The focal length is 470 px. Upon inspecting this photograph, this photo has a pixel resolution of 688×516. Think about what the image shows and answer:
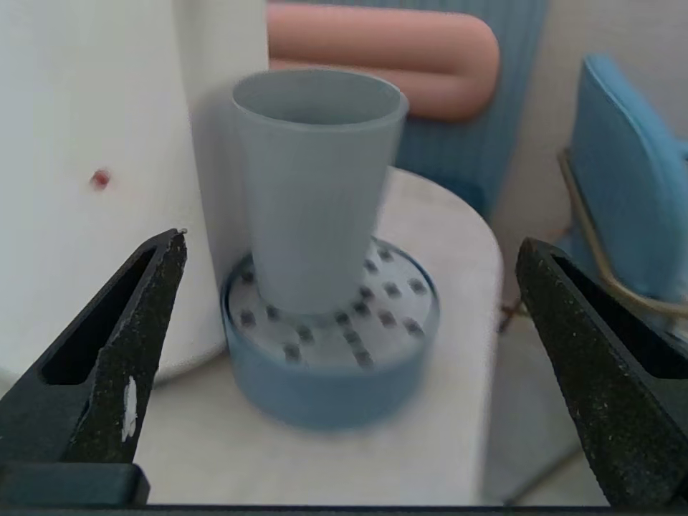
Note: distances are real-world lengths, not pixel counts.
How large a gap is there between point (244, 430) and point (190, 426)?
3.0cm

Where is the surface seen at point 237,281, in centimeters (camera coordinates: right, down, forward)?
(-6.3, 1.4, 27.1)

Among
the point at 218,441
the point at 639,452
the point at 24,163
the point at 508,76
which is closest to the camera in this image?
the point at 639,452

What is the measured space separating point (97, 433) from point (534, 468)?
44.35 inches

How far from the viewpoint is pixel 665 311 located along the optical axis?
0.63m

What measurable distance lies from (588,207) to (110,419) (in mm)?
891

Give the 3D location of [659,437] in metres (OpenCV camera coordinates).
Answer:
(0.048, 0.027, 0.074)

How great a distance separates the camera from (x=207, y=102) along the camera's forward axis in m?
0.21

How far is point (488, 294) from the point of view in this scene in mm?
355

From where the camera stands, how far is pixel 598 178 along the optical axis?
0.79 meters

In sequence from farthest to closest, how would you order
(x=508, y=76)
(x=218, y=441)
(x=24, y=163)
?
(x=508, y=76), (x=218, y=441), (x=24, y=163)

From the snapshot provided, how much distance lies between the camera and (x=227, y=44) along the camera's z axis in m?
0.21

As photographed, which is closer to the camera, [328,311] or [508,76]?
[328,311]

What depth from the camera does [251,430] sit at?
0.25 metres

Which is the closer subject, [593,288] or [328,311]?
[593,288]

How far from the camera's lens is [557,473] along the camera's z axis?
37.81 inches

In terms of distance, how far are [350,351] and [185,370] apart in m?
0.12

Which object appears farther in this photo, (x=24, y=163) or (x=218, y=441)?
(x=218, y=441)

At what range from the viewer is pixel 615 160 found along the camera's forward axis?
0.72 metres

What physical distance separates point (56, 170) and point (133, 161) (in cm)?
3.0

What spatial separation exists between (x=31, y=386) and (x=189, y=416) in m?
0.20

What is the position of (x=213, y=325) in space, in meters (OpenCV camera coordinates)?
(-0.076, 0.039, 0.266)

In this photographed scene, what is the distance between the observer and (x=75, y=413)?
0.07m
